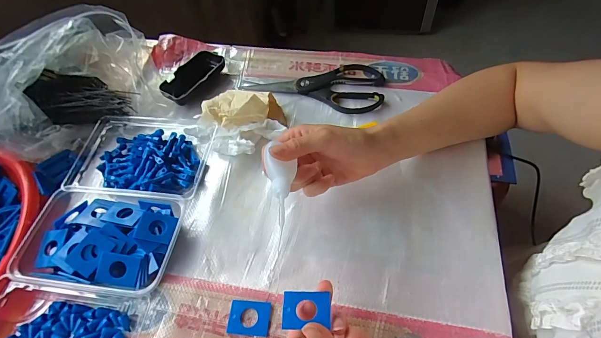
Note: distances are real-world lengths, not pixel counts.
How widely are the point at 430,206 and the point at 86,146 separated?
0.47 meters

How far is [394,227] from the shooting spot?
0.38 meters

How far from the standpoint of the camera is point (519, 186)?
764 millimetres

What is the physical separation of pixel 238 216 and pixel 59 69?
374 millimetres

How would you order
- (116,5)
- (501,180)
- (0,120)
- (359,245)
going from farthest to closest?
(116,5)
(501,180)
(0,120)
(359,245)

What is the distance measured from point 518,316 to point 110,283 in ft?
1.47

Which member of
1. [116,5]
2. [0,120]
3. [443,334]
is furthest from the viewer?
[116,5]

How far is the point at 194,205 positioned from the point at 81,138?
20.0cm

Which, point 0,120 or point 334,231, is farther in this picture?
point 0,120

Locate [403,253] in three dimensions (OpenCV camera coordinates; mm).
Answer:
(114, 93, 365)

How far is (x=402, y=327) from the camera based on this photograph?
323 millimetres

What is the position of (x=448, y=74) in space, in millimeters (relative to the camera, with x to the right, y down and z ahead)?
(239, -153, 526)

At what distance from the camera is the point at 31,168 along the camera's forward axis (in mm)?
441

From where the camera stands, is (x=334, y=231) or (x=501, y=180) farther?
(x=501, y=180)

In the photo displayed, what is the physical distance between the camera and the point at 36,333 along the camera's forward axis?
345 millimetres

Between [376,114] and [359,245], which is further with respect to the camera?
[376,114]

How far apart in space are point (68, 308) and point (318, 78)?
0.43m

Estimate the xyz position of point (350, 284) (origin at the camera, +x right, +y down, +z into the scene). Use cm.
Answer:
(5.3, 12.2, 35.1)

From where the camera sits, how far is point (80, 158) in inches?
18.44

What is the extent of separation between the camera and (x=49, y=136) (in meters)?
0.45

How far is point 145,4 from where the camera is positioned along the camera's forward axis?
1252mm

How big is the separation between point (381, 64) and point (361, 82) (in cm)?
6.3

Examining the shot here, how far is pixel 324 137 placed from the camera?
0.33 m
